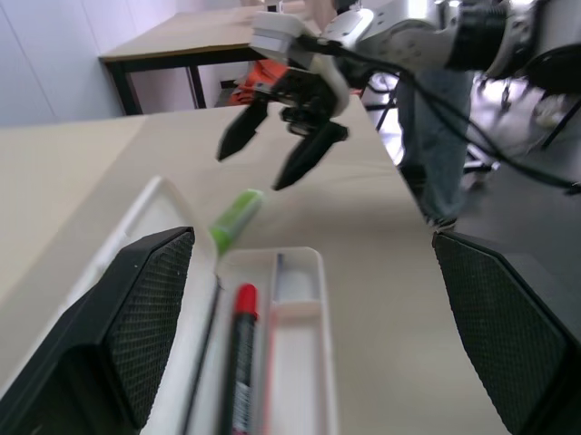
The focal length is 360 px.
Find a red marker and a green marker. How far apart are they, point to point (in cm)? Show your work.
Red marker: at (239, 389), depth ≈ 20.8 cm
Green marker: at (227, 228), depth ≈ 35.0 cm
Gap in the image plane ≈ 9.6 cm
Depth gap = 35.0 - 20.8 = 14.2 cm
Distance = sqrt(gap in the image plane^2 + depth gap^2) = sqrt(9.6^2 + 14.2^2) = 17.1 cm
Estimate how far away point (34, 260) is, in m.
0.34
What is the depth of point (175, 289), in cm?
9.0
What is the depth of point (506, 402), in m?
0.07
